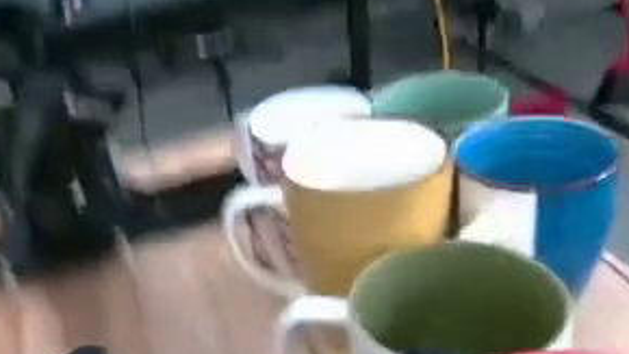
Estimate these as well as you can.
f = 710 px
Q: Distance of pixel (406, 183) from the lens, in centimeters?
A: 37.0 centimeters.
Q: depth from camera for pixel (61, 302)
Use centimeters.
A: 57.2 centimeters.
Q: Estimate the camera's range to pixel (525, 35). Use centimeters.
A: 334.9 centimeters.
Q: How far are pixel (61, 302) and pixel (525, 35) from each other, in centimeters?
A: 307.5 centimeters.
